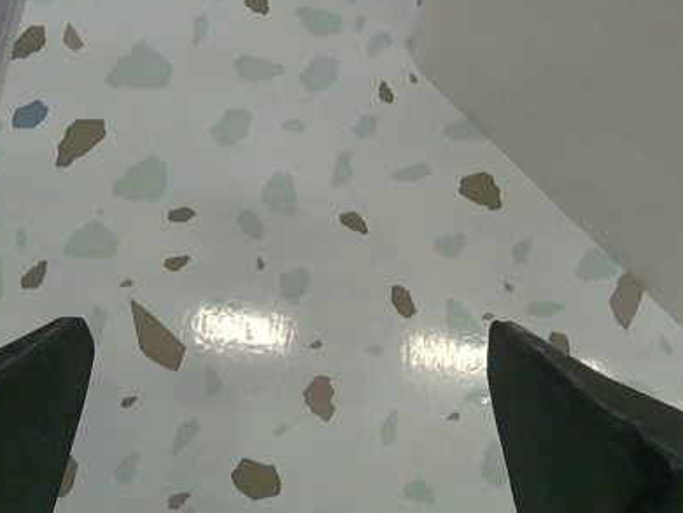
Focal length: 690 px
Q: Distance, the spot at column 503, row 133 to the spot at column 652, row 177? In centimeters, please. Leave out the unit.
A: 7.2
Q: Please tell me the depth of the spot at column 300, row 403 as seen from the camera. In centimeters, please. Leave out the unit.
A: 26.9
Q: For this image, determine the depth of the spot at column 69, row 249. In centimeters, please. Leave out the unit.
A: 27.7
